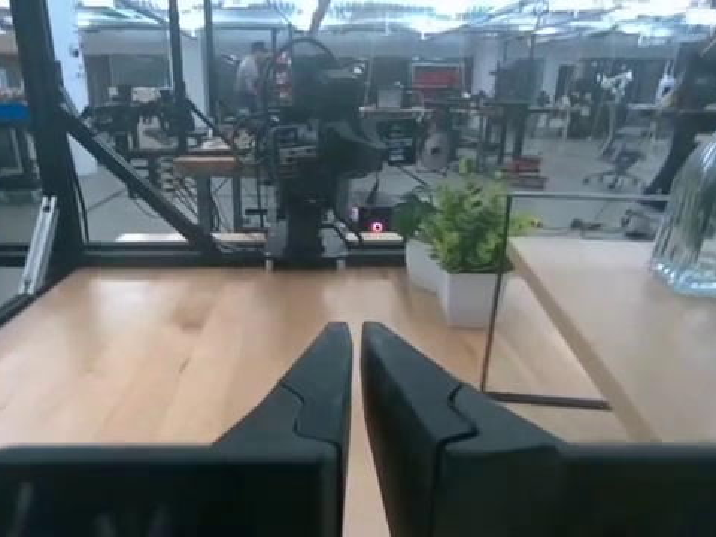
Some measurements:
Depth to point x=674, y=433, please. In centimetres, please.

16.0 centimetres from the camera.

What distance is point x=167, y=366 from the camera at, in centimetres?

It's 45.4 centimetres away.

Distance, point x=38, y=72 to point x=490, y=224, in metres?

The distance is about 0.613 metres.

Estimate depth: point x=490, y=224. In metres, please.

I'd estimate 0.516 metres.

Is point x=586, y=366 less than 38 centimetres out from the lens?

yep

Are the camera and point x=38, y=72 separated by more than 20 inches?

yep

